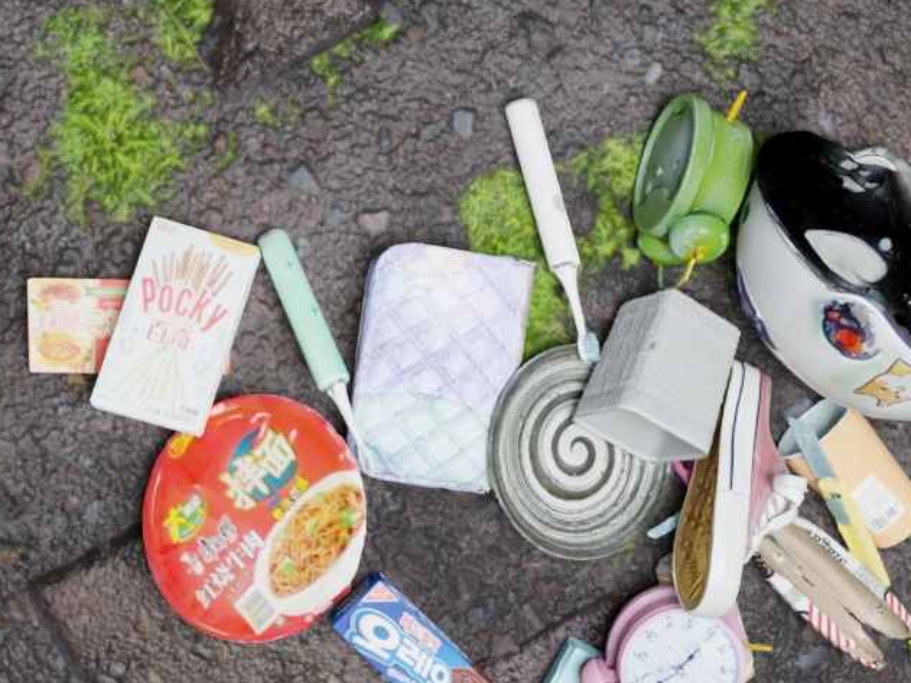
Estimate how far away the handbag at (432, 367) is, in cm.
107.2
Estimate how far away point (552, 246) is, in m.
1.068
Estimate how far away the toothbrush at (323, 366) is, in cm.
103.4
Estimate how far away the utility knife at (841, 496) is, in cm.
110.7
